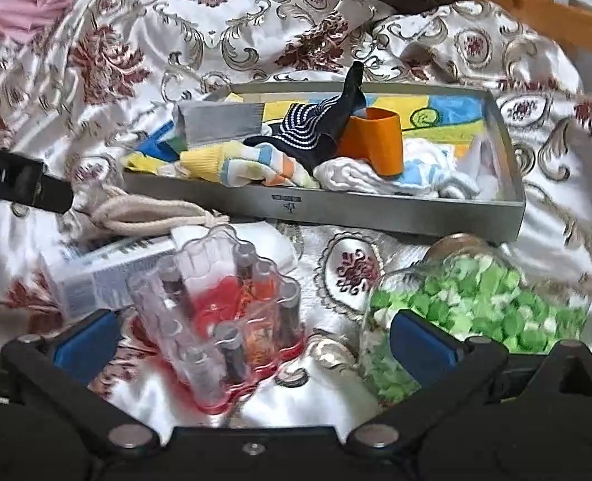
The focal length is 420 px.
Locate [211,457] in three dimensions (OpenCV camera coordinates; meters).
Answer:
(-0.012, 0.032, 0.054)

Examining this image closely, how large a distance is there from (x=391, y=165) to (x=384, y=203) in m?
0.03

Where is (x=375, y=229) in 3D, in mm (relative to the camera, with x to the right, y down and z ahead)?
(70, -10, 362)

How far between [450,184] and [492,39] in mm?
479

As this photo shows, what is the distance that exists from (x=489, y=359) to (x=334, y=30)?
915mm

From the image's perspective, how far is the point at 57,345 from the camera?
0.288ft

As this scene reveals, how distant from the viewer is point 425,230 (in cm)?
34.7

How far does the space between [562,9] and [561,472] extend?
31.58 inches

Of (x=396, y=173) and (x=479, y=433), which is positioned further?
(x=396, y=173)

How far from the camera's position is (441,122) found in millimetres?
505

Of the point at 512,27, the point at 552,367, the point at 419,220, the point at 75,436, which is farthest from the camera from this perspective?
the point at 512,27

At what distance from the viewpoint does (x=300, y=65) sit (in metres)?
0.84

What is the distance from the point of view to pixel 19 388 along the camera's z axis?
0.07 meters

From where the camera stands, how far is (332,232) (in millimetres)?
371

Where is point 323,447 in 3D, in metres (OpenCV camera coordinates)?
(0.005, 0.031, 0.057)

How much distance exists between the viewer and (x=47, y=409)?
2.45 inches

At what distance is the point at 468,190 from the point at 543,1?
56.0cm

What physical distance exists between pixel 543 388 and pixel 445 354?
0.03 m

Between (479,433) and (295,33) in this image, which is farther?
(295,33)

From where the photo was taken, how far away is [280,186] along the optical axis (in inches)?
14.39

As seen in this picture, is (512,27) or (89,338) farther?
(512,27)

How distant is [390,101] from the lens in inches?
21.89

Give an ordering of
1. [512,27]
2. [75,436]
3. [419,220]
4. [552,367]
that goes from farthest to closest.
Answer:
[512,27], [419,220], [552,367], [75,436]
